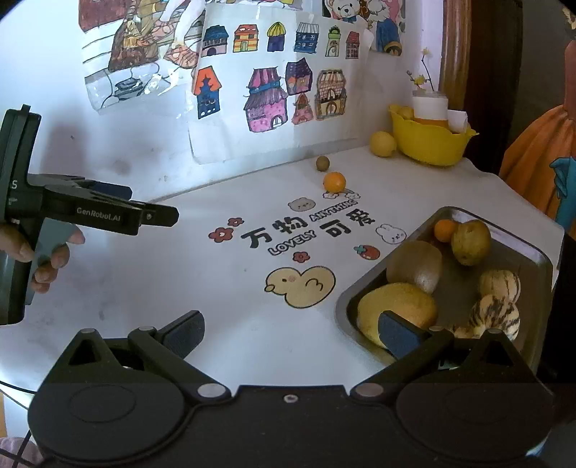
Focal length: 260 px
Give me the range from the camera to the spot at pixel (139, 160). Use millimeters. I'd estimate 344 millimeters.
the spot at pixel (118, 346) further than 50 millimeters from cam Yes
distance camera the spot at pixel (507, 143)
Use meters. The spot at pixel (507, 143) sits about 0.576 meters away.
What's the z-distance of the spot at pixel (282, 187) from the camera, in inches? Depth: 16.8 inches.
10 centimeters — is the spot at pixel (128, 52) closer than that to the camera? No
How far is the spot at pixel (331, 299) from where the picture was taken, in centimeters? About 25.6 centimeters.
